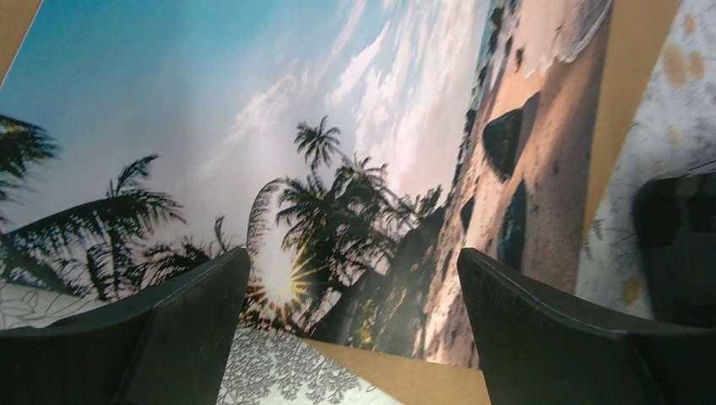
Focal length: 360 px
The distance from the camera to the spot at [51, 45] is 129 mm.
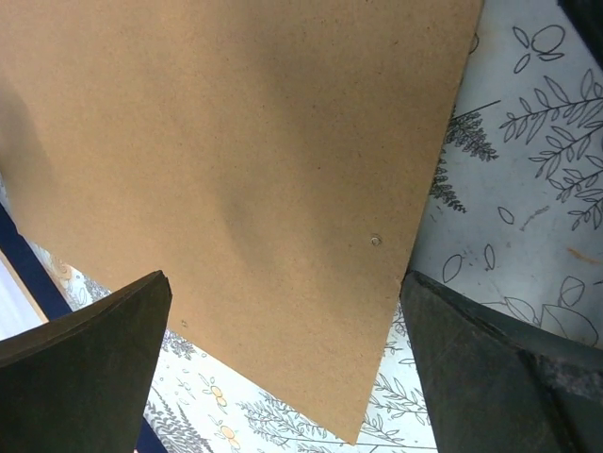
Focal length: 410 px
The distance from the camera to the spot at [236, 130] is 165 mm.
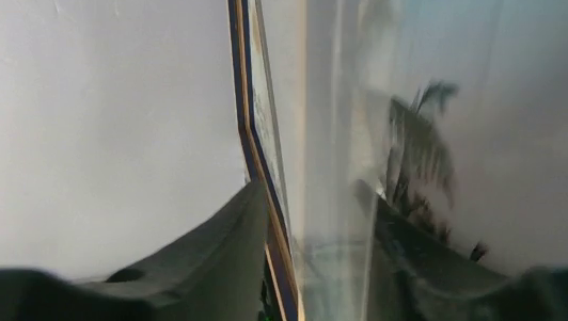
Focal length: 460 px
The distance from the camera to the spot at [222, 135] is 728 mm.
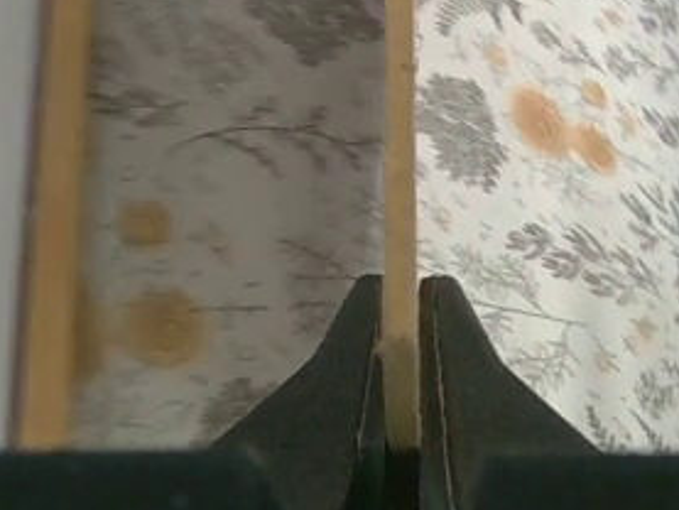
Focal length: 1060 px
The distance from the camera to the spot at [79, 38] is 382 mm.
